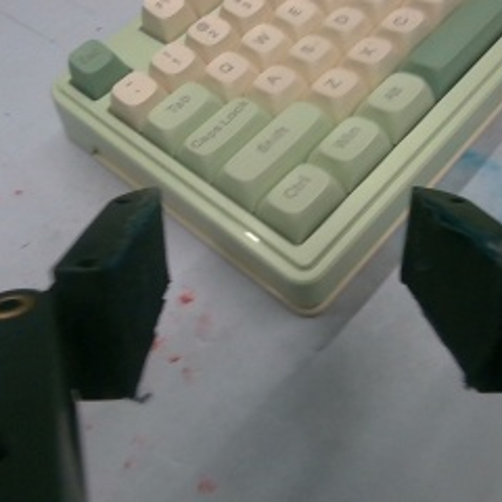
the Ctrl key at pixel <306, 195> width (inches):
0.8
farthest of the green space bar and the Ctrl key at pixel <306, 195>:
green space bar
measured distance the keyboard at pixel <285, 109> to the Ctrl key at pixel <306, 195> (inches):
1.4
